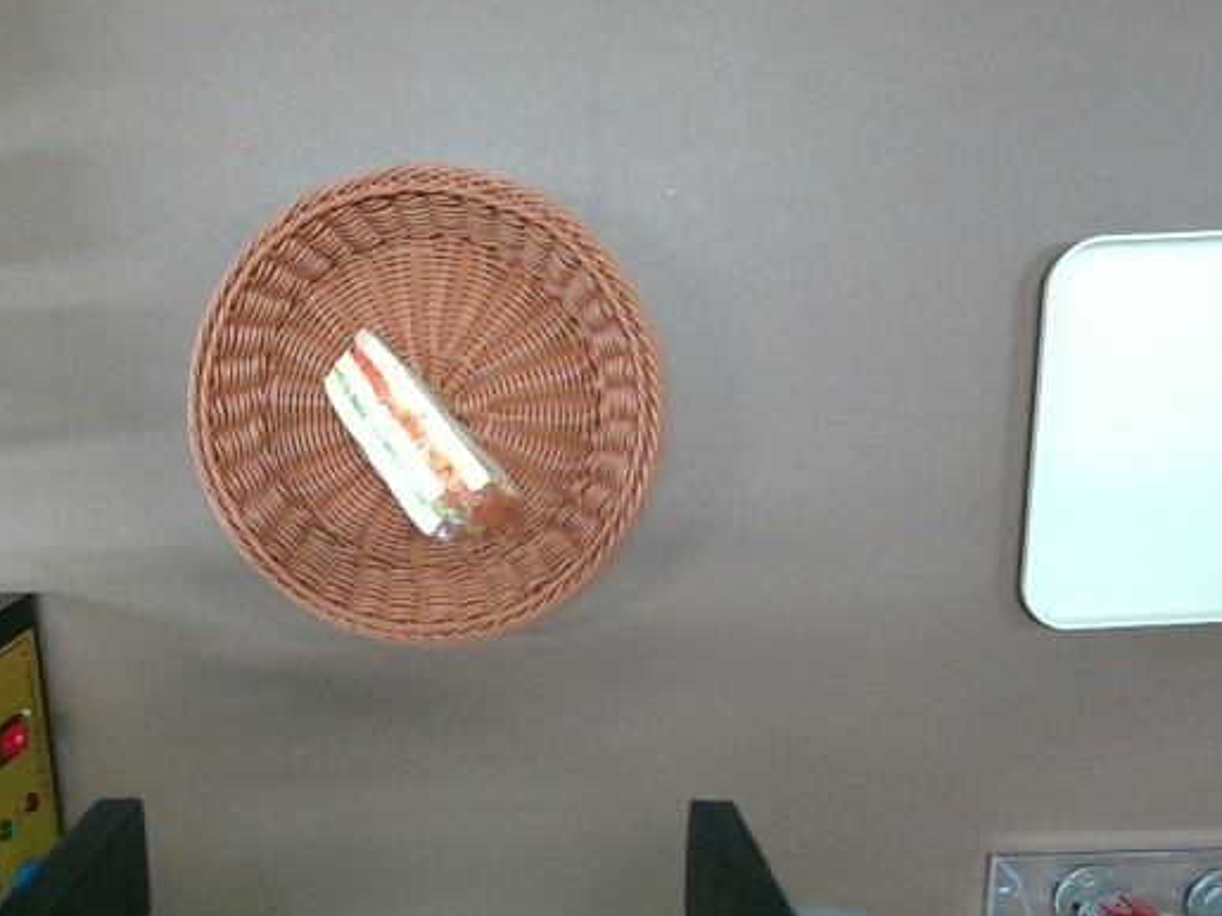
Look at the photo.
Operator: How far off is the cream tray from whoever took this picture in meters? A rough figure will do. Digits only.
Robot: 0.62
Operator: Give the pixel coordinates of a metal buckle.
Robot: no metal buckle in this image
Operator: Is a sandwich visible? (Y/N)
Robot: Y
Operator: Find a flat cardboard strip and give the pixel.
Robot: not found
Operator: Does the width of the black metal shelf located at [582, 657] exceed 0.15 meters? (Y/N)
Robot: black metal shelf not found
